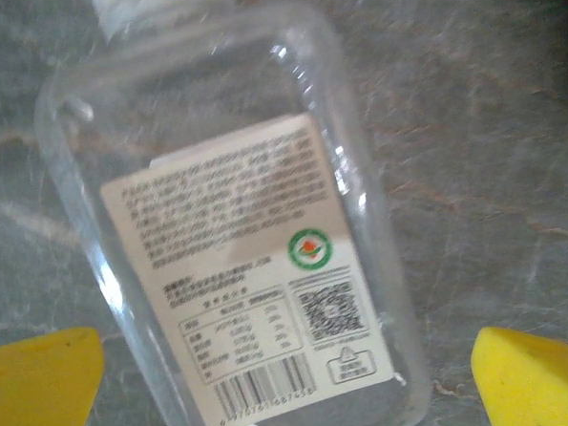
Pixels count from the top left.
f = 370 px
Suppose two copies of the white cap near (124, 2) slid sideways at the same speed in opposite directions. Which way, left or right, is the one that exits the photo last going?
[a] right [b] left
[a] right
Does the left side of the frame lie nearer to the white cap near (124, 2) than the right side does?
[a] no [b] yes
[b] yes
